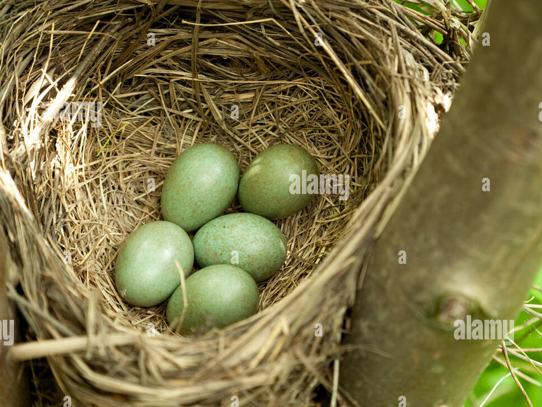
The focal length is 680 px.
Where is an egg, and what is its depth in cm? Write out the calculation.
Location: (241, 244)
Edges: (193, 238), (286, 250)
Size in pixels = √((286 - 193)² + (250 - 238)²) = 94 px
Actual size ≈ 3.2 cm
Depth = focal length · actual size / size in pixels = 680 · 3.2 / 94 = 23.1 cm
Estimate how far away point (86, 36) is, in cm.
22.9
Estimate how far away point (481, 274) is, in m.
0.142
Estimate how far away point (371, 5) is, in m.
0.214
